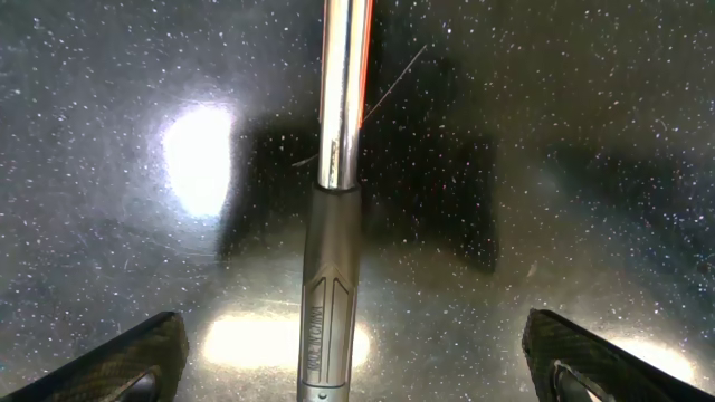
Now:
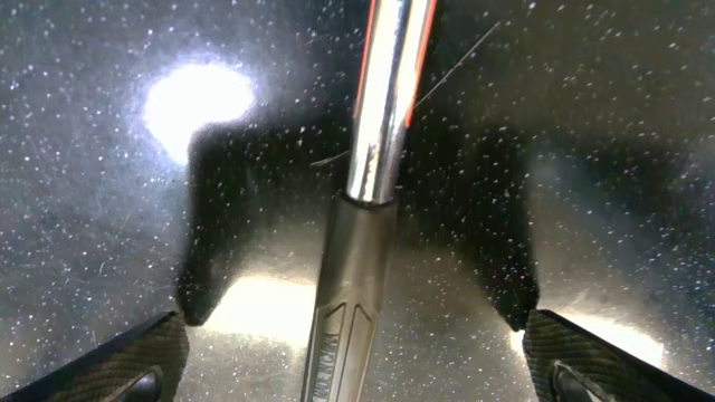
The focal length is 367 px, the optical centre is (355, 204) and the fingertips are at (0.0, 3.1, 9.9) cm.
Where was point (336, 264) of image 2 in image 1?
[315, 244]
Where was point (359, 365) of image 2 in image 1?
[343, 336]
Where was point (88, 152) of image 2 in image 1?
[116, 166]
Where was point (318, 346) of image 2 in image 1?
[307, 320]
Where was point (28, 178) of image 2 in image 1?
[69, 190]
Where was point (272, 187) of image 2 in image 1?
[261, 186]
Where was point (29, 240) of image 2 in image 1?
[68, 243]
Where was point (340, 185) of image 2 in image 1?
[313, 179]
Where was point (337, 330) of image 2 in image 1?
[321, 303]
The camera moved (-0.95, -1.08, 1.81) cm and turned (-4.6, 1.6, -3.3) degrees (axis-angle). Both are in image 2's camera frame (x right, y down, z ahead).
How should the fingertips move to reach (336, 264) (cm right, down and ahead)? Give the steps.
Match in image 1: (315, 244)
Lens distortion: small
Corrected for the turn = (315, 244) rotated by (4.6, -1.6, 3.3) degrees = (303, 212)
Shift in y = 212 - 264 = -52 px
Pixels from centre = 212 - 204 = 8 px
Depth = (focal length * move down - pixels from centre * move ahead) / shift = (367 * (-1.08) - 8 * 1.81) / (-52) = (-396.36 - 14.48) / (-52) = -410.84 / (-52) = 7.9 cm
Right of the camera = (x - centre x) * depth / focal length = (336 - 355) * 7.9 / 367 = -0.4 cm
Down from the camera = (y - centre y) * depth / focal length = (264 - 204) * 7.9 / 367 = 1.3 cm
Offset = (right, down, depth) - fingertips = (-0.4, 1.3, 7.9) - (0.0, 3.1, 9.9) = (-0.4, -1.8, -2.0) cm
Would the fingertips close on that exact spot? no
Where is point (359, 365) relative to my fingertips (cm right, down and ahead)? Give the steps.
Match in image 1: (343, 336)
Lens distortion: small
Corrected for the turn = (343, 336) rotated by (4.6, -1.6, 3.3) degrees = (327, 303)
Shift in y = 303 - 365 = -62 px
Pixels from centre = 303 - 204 = 99 px
Depth = (focal length * move down - pixels from centre * move ahead) / shift = (367 * (-1.08) - 99 * 1.81) / (-62) = (-396.36 - 179.19) / (-62) = -575.55 / (-62) = 9.3 cm
Right of the camera = (x - centre x) * depth / focal length = (359 - 355) * 9.3 / 367 = 0.1 cm
Down from the camera = (y - centre y) * depth / focal length = (365 - 204) * 9.3 / 367 = 4.1 cm
Offset = (right, down, depth) - fingertips = (0.1, 4.1, 9.3) - (0.0, 3.1, 9.9) = (0.1, 1.0, -0.6) cm
Would the fingertips close on that exact spot? yes
